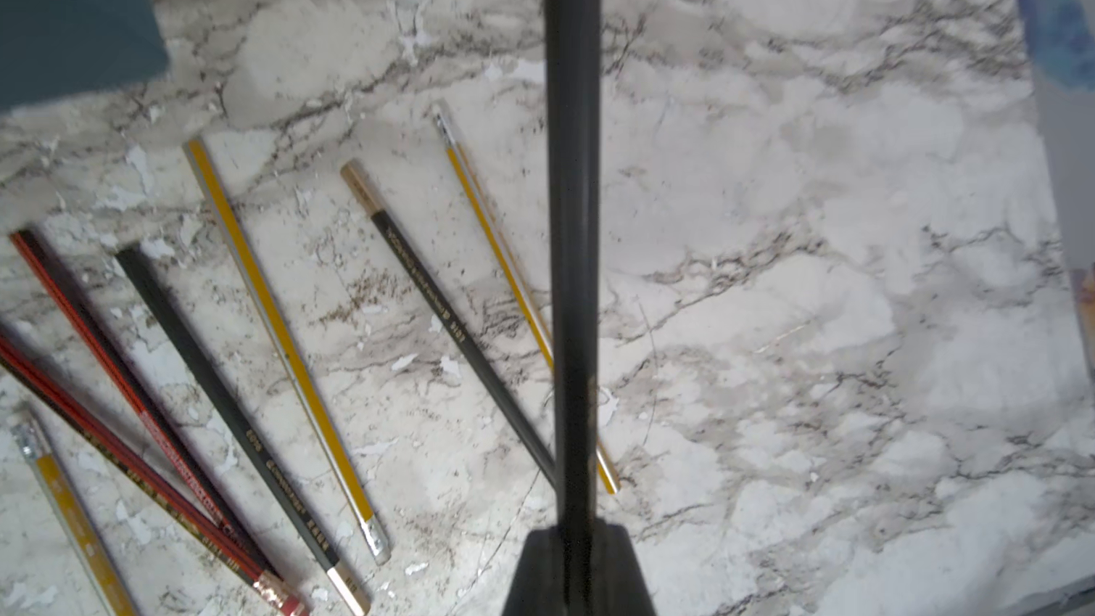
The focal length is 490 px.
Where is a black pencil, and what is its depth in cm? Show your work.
Position in the image: (132, 262)
Opposite edges: (123, 249), (365, 615)
Apparent size = sqrt((365 - 123)^2 + (615 - 249)^2) = 439 px
Actual size ≈ 17.6 cm
Distance = focal length * actual size / apparent size = 490 * 17.6 / 439 = 19.6 cm
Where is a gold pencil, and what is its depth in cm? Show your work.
Position in the image: (296, 368)
Opposite edges: (190, 141), (386, 561)
Apparent size = sqrt((386 - 190)^2 + (561 - 141)^2) = 463 px
Actual size ≈ 18.9 cm
Distance = focal length * actual size / apparent size = 490 * 18.9 / 463 = 20.0 cm
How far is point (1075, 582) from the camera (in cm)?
27.5
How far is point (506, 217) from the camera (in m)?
0.232
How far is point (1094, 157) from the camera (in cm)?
31.3
